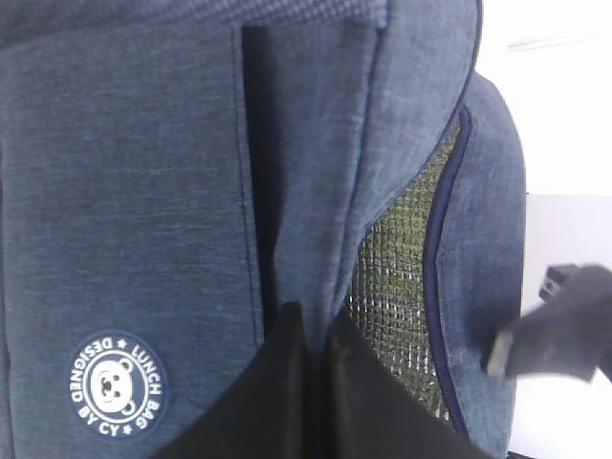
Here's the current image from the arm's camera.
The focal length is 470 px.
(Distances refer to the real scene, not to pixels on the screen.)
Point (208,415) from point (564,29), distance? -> 801 mm
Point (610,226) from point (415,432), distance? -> 803 mm
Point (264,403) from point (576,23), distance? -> 795 mm
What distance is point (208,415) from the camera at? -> 72 mm
